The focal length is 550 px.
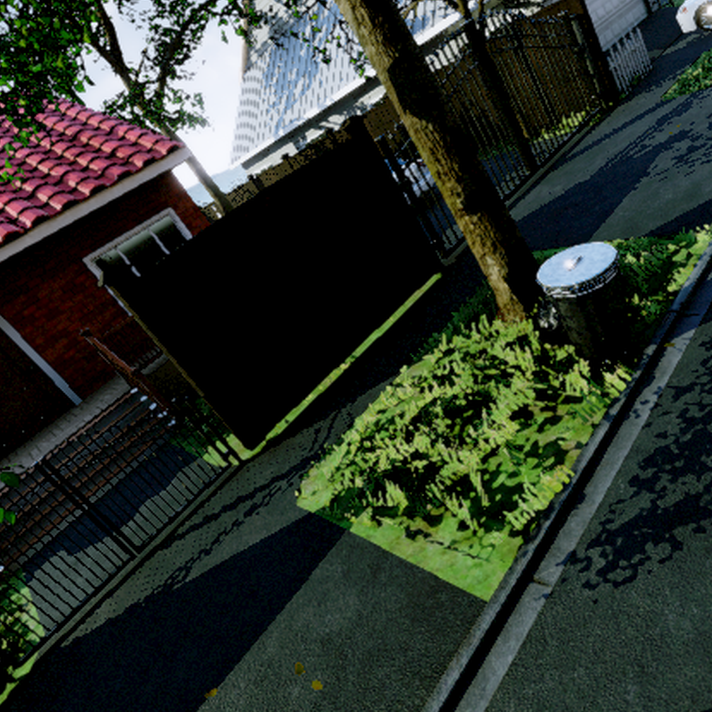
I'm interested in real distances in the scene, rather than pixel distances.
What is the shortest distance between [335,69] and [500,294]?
16.7m

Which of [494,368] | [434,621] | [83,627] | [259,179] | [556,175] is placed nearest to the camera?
[434,621]

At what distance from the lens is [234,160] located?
88.8ft

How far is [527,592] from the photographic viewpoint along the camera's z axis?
133 inches

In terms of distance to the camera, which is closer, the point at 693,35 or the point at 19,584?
the point at 19,584

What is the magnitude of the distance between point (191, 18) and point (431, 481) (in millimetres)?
22372

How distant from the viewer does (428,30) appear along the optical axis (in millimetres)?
14940

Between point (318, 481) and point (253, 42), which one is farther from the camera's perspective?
point (253, 42)

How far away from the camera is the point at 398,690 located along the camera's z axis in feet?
11.0

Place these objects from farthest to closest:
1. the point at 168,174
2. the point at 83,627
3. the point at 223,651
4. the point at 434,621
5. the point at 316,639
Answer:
the point at 168,174 → the point at 83,627 → the point at 223,651 → the point at 316,639 → the point at 434,621

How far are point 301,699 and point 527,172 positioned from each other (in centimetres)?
920

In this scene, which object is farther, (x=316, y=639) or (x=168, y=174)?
(x=168, y=174)

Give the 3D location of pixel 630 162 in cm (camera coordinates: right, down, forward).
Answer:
(434, -306, 807)

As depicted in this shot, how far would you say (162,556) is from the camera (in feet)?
20.3

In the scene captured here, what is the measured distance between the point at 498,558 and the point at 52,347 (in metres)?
9.72

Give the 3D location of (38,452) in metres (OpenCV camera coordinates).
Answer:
(-4.91, 1.48, 9.39)

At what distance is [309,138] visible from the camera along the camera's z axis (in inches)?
888

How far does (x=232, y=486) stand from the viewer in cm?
660

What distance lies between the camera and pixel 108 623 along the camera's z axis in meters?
5.69

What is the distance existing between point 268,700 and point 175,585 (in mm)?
2045

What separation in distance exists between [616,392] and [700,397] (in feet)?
2.03

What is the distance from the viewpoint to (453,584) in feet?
12.3

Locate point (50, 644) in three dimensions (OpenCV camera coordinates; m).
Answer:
(-2.98, 2.85, 6.00)
